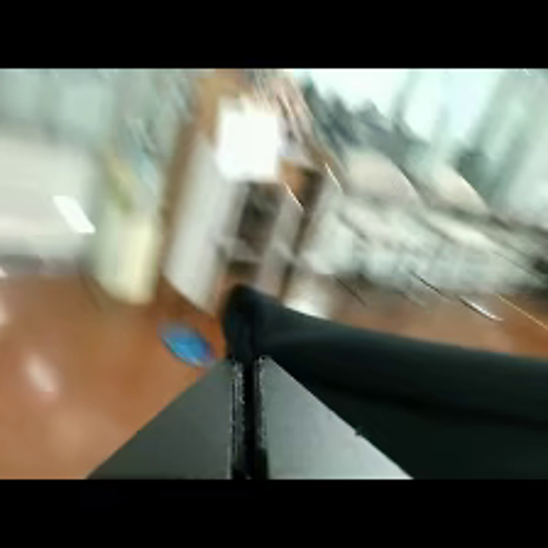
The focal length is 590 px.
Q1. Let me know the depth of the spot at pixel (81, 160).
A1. 2.55 m.

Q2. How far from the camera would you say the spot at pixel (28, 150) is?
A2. 2.43 m.

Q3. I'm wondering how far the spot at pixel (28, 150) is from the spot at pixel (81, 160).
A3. 0.22 m.

